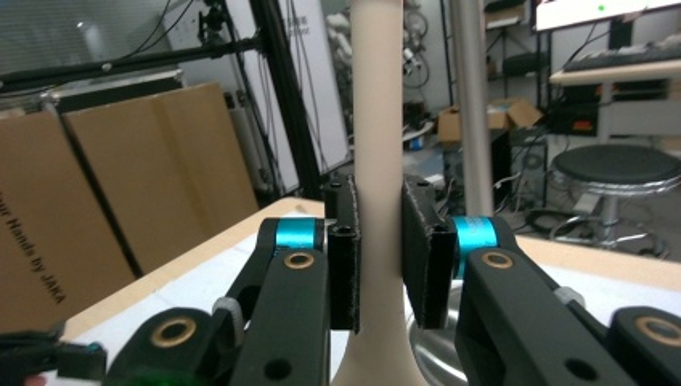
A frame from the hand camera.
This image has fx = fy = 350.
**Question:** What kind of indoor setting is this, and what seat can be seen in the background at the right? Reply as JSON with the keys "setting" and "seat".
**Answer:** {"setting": "cluttered workshop or lab", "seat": "round black stool"}

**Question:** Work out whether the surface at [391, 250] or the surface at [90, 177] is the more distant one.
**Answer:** The surface at [90, 177].

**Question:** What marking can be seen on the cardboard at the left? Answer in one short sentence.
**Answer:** It has dark printed lettering that includes the words "Hands by JAKA".

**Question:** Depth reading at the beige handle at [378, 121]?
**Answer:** 0.09 metres.

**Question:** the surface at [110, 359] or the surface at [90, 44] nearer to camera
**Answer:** The surface at [110, 359].

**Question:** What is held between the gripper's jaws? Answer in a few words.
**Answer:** A beige, rod-like handle

